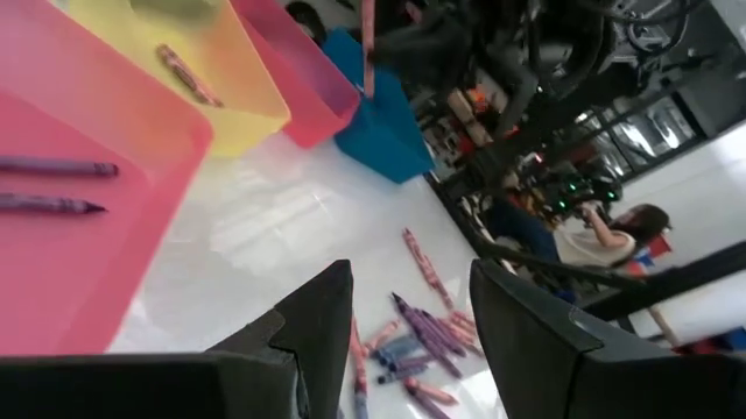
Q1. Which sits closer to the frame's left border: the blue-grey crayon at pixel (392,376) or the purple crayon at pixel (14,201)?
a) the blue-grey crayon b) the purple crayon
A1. b) the purple crayon

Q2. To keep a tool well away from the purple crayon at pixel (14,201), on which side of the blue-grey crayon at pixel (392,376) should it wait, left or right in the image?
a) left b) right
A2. b) right

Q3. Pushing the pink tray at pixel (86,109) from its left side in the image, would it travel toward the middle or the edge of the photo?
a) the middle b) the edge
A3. a) the middle

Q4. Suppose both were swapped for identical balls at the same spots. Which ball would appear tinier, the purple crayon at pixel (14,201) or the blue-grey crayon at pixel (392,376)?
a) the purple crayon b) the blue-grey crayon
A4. b) the blue-grey crayon

